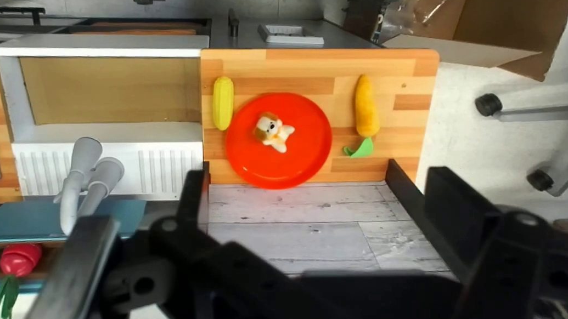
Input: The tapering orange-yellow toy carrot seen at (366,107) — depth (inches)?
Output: Around 25.1 in.
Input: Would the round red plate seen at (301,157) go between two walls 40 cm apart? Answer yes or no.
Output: yes
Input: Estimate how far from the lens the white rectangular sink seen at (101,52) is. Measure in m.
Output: 0.660 m from the camera.
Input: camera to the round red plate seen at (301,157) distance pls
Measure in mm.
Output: The depth is 680 mm.
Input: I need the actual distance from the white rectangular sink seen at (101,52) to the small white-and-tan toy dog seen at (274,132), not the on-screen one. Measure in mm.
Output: I'd say 312 mm.
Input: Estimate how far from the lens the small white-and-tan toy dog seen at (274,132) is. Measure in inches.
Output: Roughly 24.5 in from the viewpoint.
